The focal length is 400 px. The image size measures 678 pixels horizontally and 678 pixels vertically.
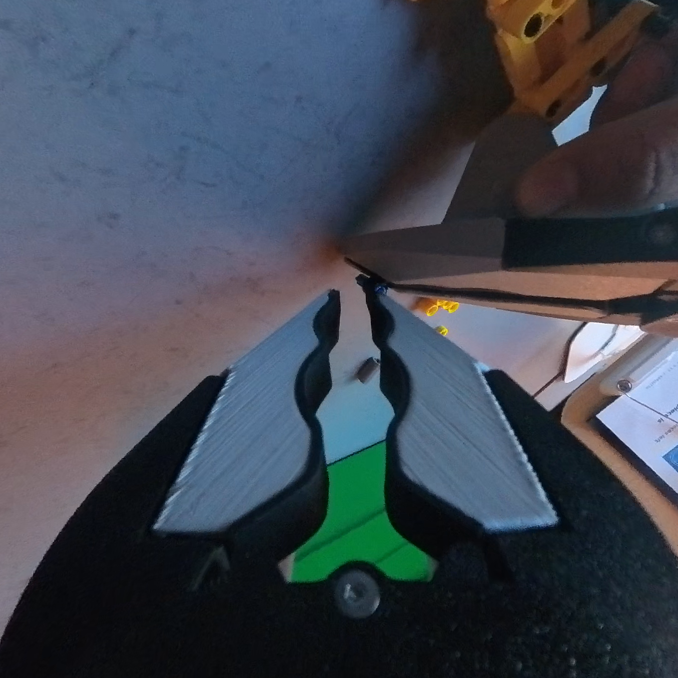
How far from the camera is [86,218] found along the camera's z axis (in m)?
0.11

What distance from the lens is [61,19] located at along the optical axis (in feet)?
0.27

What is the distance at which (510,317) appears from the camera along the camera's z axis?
0.30 m

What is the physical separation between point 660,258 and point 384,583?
93 mm

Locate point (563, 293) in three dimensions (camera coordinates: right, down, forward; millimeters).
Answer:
(73, -14, 126)

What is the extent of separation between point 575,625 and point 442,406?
4.4cm

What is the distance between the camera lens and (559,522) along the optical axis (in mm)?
63

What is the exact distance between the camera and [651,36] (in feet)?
0.37

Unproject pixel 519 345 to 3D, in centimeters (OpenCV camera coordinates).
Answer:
(16.3, 0.6, 35.2)

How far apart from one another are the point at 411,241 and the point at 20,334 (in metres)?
0.12

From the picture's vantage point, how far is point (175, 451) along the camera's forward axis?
78mm

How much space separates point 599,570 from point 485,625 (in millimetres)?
22

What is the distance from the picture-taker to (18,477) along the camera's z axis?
0.16m

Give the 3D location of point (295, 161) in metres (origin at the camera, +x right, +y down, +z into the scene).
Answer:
(-0.013, -0.055, 0.127)

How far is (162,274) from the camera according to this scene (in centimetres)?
13.0

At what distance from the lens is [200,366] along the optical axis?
167mm

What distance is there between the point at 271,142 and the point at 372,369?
141 millimetres
